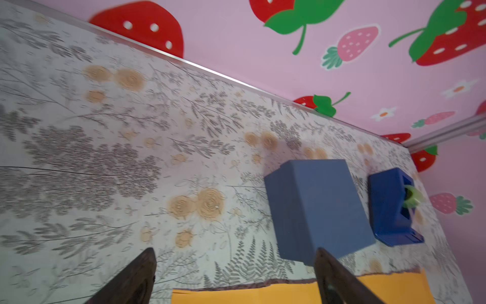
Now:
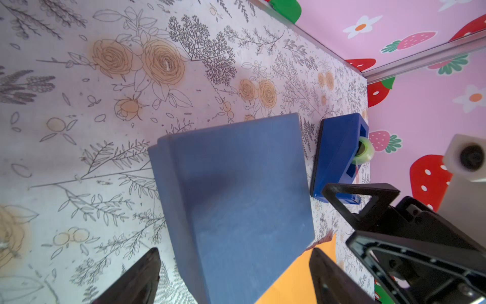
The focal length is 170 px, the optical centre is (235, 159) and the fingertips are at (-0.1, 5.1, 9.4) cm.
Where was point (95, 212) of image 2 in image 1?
[244, 203]
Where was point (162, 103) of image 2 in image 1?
[268, 157]
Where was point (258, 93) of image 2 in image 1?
[315, 155]
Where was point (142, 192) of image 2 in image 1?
[261, 199]
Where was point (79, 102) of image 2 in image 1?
[240, 155]
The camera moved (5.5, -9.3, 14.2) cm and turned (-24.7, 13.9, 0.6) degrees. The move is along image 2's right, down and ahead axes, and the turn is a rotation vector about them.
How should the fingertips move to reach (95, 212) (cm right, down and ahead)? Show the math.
In image 1: (244, 203)
Lens distortion: small
With the camera's turn undone = (244, 203) rotated by (24.7, -13.9, -0.6) degrees = (202, 128)
Shift in x = 202 − 95 = 107 px
Pixels from centre = 202 − 235 = -33 px
Depth = (focal length × move right − pixels from centre × move ahead) / shift = (170 × 5.5 − (-33) × 14.2) / 107 = (935 − (-468.6)) / 107 = 1403.6 / 107 = 13.1 cm
Right of the camera ≈ -10.9 cm
Down from the camera ≈ 3.8 cm
Offset = (right, down, depth) − fingertips = (-10.9, 3.8, 13.1) − (-0.1, 5.1, 9.4) = (-10.8, -1.3, 3.7) cm
Between the fingers? no
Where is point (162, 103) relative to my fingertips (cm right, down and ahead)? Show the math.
In image 1: (268, 157)
Lens distortion: small
With the camera's turn undone = (268, 157) rotated by (24.7, -13.9, -0.6) degrees = (226, 79)
Shift in x = 226 − 162 = 64 px
Pixels from centre = 226 − 235 = -9 px
Depth = (focal length × move right − pixels from centre × move ahead) / shift = (170 × 5.5 − (-9) × 14.2) / 64 = (935 − (-127.8)) / 64 = 1062.8 / 64 = 16.6 cm
Right of the camera ≈ -7.2 cm
Down from the camera ≈ -5.1 cm
Offset = (right, down, depth) − fingertips = (-7.2, -5.1, 16.6) − (-0.1, 5.1, 9.4) = (-7.1, -10.2, 7.2) cm
Between the fingers? no
